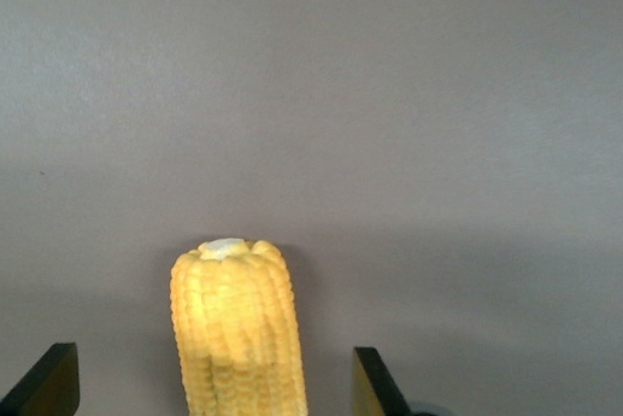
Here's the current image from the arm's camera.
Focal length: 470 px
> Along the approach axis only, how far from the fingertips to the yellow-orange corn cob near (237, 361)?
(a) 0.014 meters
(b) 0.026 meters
(a)
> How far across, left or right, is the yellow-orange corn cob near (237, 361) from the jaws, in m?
right: 0.006 meters
